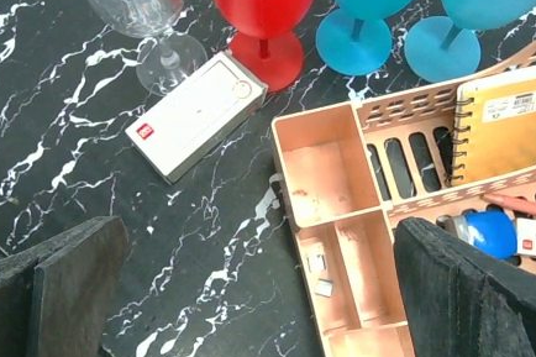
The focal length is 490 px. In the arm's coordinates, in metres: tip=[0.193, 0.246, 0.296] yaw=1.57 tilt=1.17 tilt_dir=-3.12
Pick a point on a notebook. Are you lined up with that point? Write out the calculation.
Notebook: at (500, 108)
Spot straight below the gripper: (276, 284)
Offset right in the picture ≈ 0.179 m
Offset up in the picture ≈ 0.129 m
Picture right, in the arm's axes = (cos(yaw), sin(yaw)) = (cos(1.57), sin(1.57)) = (0.001, 1.000)
Picture up, in the arm's axes = (-sin(yaw), cos(yaw)) = (-1.000, 0.001)
Move = offset right × picture right + offset up × picture up = 0.179 × (0.001, 1.000) + 0.129 × (-1.000, 0.001) = (-0.129, 0.179) m
Goal = tip + move = (0.193, 0.246) + (-0.129, 0.179) = (0.064, 0.425) m
Length of the move = √((-0.129)² + 0.179²) = 0.221 m
Lined up (within 0.02 m)? 0.221 ≥ 0.02, so no
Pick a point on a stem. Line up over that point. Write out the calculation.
Stem: at (451, 36)
Spot straight below the gripper: (276, 284)
Offset right in the picture ≈ 0.163 m
Offset up in the picture ≈ 0.220 m
Picture right, in the arm's axes = (cos(yaw), sin(yaw)) = (cos(1.57), sin(1.57)) = (0.001, 1.000)
Picture up, in the arm's axes = (-sin(yaw), cos(yaw)) = (-1.000, 0.001)
Move = offset right × picture right + offset up × picture up = 0.163 × (0.001, 1.000) + 0.220 × (-1.000, 0.001) = (-0.220, 0.163) m
Goal = tip + move = (0.193, 0.246) + (-0.220, 0.163) = (-0.027, 0.409) m
Length of the move = √((-0.220)² + 0.163²) = 0.274 m
Lined up before moving (within 0.02 m)? 0.274 ≥ 0.02, so no
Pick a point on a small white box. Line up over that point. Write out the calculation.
Small white box: at (213, 101)
Spot straight below the gripper: (276, 284)
Offset right in the picture ≈ -0.054 m
Offset up in the picture ≈ 0.151 m
Picture right, in the arm's axes = (cos(yaw), sin(yaw)) = (cos(1.57), sin(1.57)) = (0.001, 1.000)
Picture up, in the arm's axes = (-sin(yaw), cos(yaw)) = (-1.000, 0.001)
Move = offset right × picture right + offset up × picture up = -0.054 × (0.001, 1.000) + 0.151 × (-1.000, 0.001) = (-0.151, -0.054) m
Goal = tip + move = (0.193, 0.246) + (-0.151, -0.054) = (0.042, 0.192) m
Length of the move = √((-0.151)² + (-0.054)²) = 0.160 m
Lined up before moving (within 0.02 m)? 0.160 ≥ 0.02, so no
